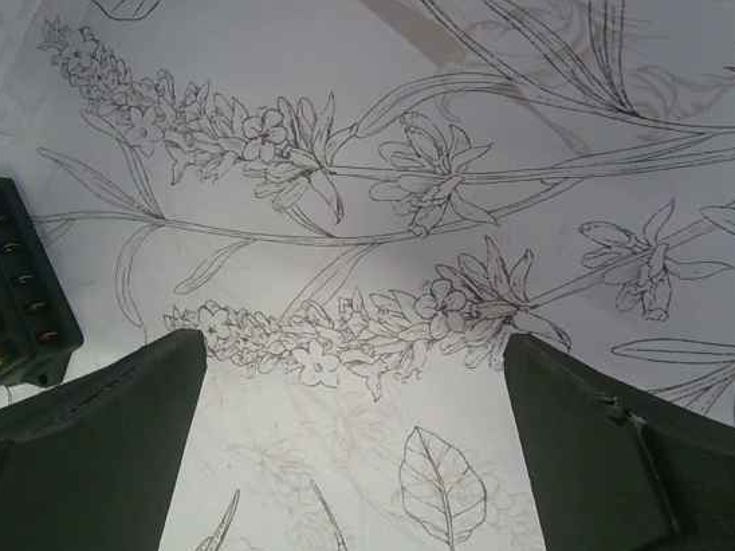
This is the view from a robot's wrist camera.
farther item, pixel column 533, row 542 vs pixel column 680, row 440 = Pixel column 533, row 542.
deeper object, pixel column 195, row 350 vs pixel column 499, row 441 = Pixel column 499, row 441.
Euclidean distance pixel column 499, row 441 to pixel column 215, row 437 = 5in.
